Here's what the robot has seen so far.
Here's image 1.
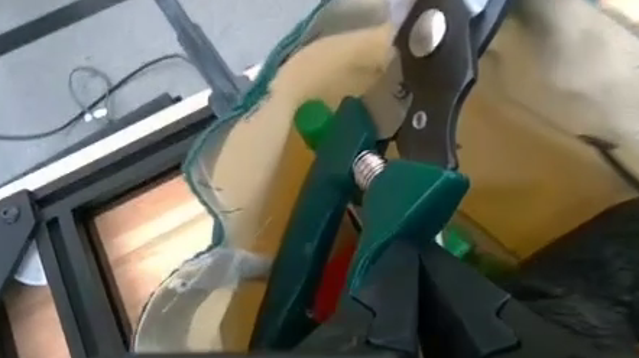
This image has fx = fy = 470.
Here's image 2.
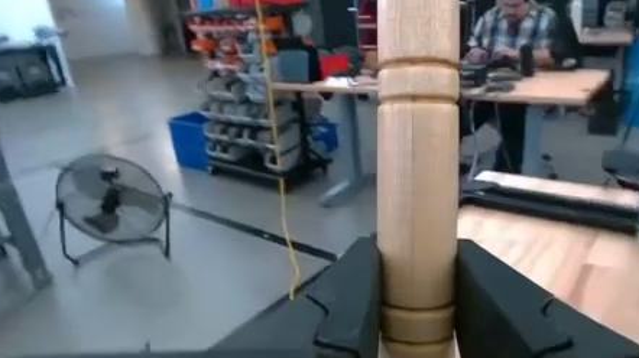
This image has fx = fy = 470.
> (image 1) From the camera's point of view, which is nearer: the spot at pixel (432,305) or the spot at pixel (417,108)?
Between the spot at pixel (432,305) and the spot at pixel (417,108), the one closer to the camera is the spot at pixel (432,305).
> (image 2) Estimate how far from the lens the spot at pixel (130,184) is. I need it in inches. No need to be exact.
From where the picture was taken, the spot at pixel (130,184) is about 111 inches away.
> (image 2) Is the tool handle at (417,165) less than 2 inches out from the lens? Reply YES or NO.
NO.
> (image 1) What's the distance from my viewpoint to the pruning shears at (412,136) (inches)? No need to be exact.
Along the camera's viewing axis, the pruning shears at (412,136) is 4 inches out.
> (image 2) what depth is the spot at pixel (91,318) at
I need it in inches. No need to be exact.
The spot at pixel (91,318) is at a depth of 91 inches.
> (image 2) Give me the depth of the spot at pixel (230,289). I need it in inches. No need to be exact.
The spot at pixel (230,289) is at a depth of 94 inches.
